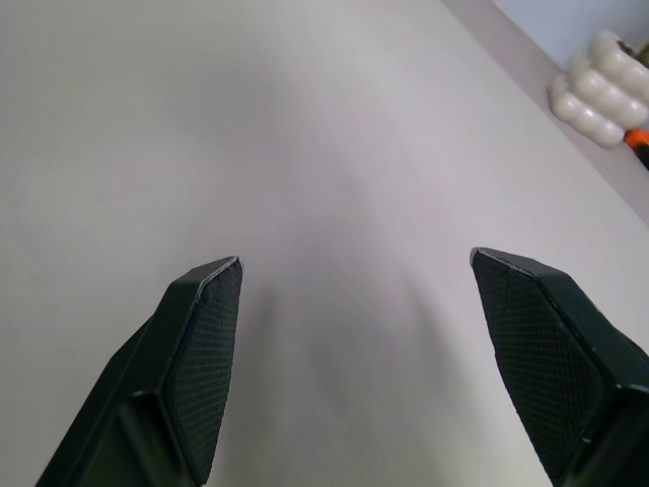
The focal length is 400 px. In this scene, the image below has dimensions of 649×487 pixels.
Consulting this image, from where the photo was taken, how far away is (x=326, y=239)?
162 mm

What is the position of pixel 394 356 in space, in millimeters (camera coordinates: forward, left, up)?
(138, -26, -39)

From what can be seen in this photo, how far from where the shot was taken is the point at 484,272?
0.10 metres

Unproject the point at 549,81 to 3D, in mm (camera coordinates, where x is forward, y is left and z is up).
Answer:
(475, -275, 194)

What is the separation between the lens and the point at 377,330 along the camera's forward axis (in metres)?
0.14

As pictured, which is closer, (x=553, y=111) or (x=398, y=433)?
(x=398, y=433)

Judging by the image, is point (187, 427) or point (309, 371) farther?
point (309, 371)

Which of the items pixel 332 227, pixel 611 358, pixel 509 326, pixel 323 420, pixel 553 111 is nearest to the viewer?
pixel 611 358

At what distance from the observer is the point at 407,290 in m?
0.16

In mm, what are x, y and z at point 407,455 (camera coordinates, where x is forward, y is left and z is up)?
(115, -25, -62)

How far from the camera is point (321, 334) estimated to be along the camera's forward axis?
5.33 inches

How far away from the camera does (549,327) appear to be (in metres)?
0.07

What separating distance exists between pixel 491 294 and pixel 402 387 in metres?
0.05

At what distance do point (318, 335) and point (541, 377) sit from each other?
0.08 meters

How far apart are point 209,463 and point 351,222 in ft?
0.39

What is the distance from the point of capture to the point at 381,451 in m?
0.12

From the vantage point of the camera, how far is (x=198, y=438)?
0.220 ft

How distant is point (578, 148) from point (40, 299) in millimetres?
455

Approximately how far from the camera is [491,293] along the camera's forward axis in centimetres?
9.2

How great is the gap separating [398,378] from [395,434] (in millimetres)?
18

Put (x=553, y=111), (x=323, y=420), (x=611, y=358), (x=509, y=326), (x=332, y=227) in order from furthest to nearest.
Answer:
(x=553, y=111), (x=332, y=227), (x=323, y=420), (x=509, y=326), (x=611, y=358)

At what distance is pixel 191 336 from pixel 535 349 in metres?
0.06

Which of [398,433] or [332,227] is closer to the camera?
[398,433]
